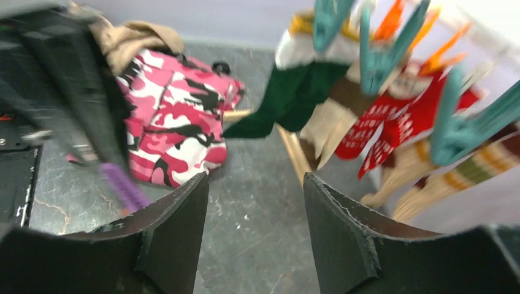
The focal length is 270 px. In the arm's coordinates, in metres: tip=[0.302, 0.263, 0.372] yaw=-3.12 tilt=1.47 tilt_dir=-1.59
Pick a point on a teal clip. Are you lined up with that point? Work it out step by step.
Teal clip: pixel (379, 60)
Going straight down, the gripper lands at: (190, 270)
Offset right in the image ≈ 0.151 m
Offset up in the image ≈ 0.175 m
Image right, in the arm's axes = (cos(yaw), sin(yaw)) = (cos(-3.12), sin(-3.12)) = (-1.000, -0.022)
Image up, in the arm's axes = (-sin(yaw), cos(yaw)) = (0.022, -1.000)
Move = offset right × image right + offset up × image up = 0.151 × (-1.000, -0.022) + 0.175 × (0.022, -1.000) = (-0.147, -0.178) m
New position = tip + move = (0.302, 0.263) + (-0.147, -0.178) = (0.155, 0.085) m
Distance to move = √((-0.147)² + (-0.178)²) = 0.231 m
Lined up (within 0.02 m)? 0.231 ≥ 0.02, so no
